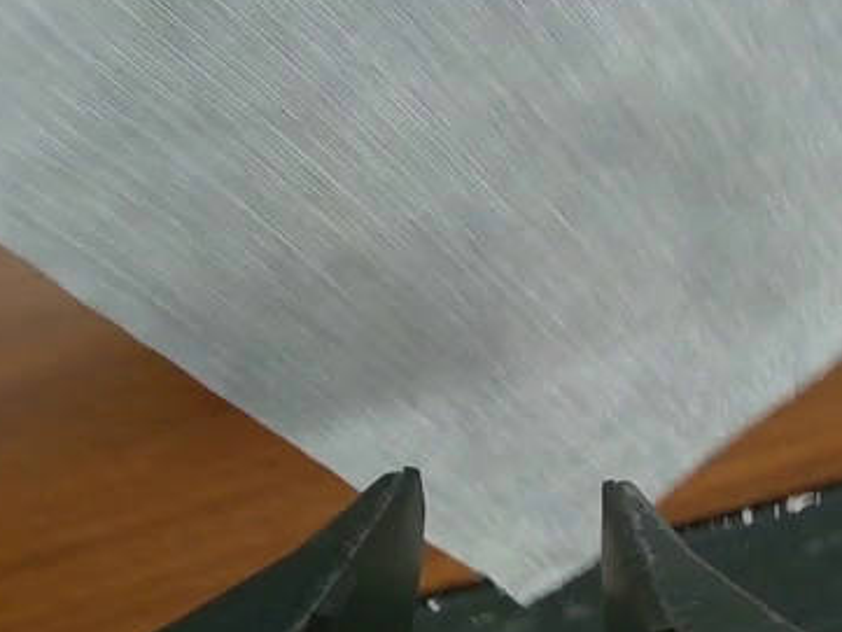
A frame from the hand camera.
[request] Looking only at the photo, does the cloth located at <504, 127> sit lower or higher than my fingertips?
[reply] Higher.
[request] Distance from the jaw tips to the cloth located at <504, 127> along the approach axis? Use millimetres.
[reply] Roughly 61 mm.
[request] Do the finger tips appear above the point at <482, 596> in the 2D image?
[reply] Yes.
